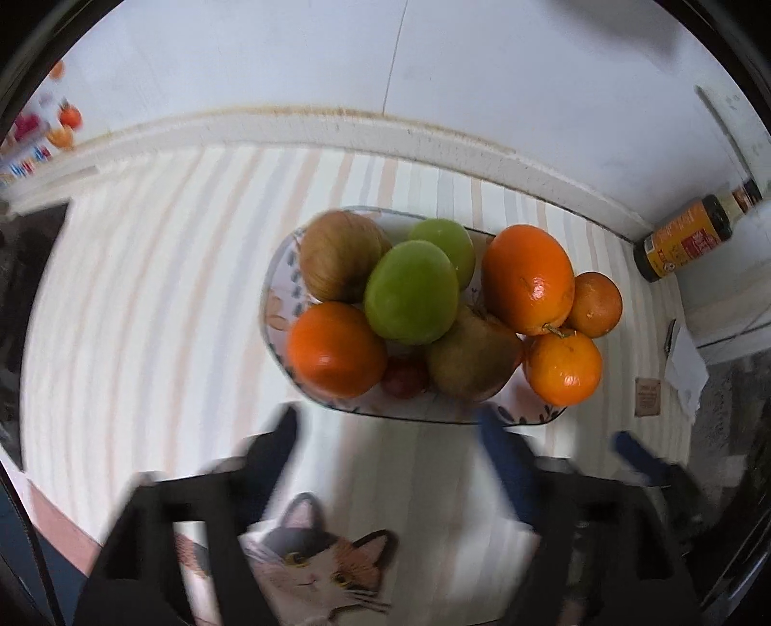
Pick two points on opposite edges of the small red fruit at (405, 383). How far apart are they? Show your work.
Physical span ≈ 2.8 cm
Edge pixels: (403, 356), (407, 399)
Span in pixels = √((407 - 403)² + (399 - 356)²) = 43 px
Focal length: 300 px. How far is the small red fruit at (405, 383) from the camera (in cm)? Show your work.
Depth = focal length × physical span / span in pixels = 300 × 2.8 / 43 = 19.5 cm
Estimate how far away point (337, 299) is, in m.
0.181
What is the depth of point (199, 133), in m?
0.228
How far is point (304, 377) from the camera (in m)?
0.162
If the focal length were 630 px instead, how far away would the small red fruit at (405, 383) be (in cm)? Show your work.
Depth = focal length × physical span / span in pixels = 630 × 2.8 / 43 = 41.0 cm
